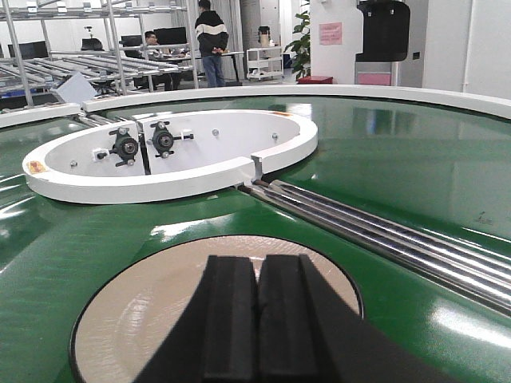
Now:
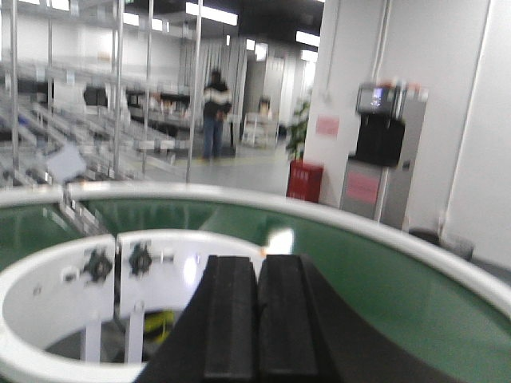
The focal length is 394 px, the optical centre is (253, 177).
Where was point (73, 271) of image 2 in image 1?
[103, 151]
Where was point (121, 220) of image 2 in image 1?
hidden
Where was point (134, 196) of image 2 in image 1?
[147, 104]
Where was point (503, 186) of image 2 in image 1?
out of view
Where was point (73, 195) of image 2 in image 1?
[89, 105]
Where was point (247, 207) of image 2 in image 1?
[257, 97]
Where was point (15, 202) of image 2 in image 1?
[36, 119]
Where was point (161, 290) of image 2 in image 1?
[188, 167]
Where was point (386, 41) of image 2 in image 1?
out of view
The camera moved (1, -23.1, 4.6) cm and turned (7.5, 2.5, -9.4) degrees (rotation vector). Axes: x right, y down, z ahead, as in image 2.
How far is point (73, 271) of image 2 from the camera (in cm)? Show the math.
Match in image 1: (103, 151)
Lens distortion: small
Corrected for the turn = (103, 151) rotated by (-7.5, -2.5, 9.4) degrees = (86, 176)
Disparity in y = 176 - 271 = -95 px
Pixels from centre = 176 - 177 = -1 px
Depth = (focal length × move down - pixels from centre × move ahead) / disparity = (394 × (-23.1) - (-1) × 4.6) / (-95) = (-9101.4 - (-4.6)) / (-95) = -9096.8 / (-95) = 95.8 cm
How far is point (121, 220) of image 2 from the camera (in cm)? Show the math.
Match in image 1: hidden, so can't triangulate
Estimated depth ≈ 128.2 cm
